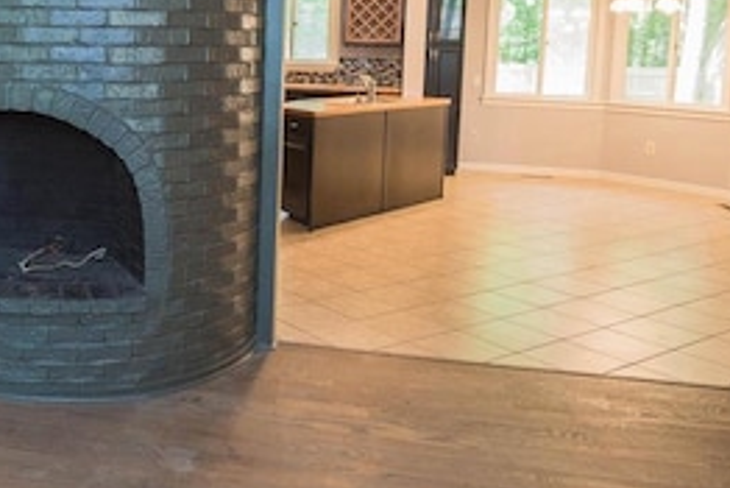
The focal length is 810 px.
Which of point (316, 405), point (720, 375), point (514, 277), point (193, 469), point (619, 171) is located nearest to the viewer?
point (193, 469)

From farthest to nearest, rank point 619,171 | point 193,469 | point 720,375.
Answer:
point 619,171 → point 720,375 → point 193,469

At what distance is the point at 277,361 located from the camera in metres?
3.84

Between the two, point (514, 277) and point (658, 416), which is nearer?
point (658, 416)

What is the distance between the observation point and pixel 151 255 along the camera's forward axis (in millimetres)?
3268

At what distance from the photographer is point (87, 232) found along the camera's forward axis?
3.98 metres

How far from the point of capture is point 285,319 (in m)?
4.44

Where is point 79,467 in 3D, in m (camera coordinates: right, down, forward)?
(-0.98, 0.76, 2.76)

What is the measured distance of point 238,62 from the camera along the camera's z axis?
3420 mm

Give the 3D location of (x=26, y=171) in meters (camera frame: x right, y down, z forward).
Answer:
(-1.72, -0.35, 3.87)

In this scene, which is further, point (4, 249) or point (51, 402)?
point (4, 249)

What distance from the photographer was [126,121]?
306 cm

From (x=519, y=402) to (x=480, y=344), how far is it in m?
0.67

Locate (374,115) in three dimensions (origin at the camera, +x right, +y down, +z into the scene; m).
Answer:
(0.04, -1.08, 6.89)

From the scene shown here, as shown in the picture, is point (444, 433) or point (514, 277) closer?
point (444, 433)

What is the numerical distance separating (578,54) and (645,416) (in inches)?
251

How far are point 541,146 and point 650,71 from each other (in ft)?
4.22

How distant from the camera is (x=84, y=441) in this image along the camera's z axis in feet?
9.60

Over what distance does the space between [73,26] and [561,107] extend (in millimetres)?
7234

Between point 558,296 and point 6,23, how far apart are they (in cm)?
359

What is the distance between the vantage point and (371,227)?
22.0 feet

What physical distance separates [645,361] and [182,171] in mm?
2403

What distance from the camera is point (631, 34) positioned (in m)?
9.11
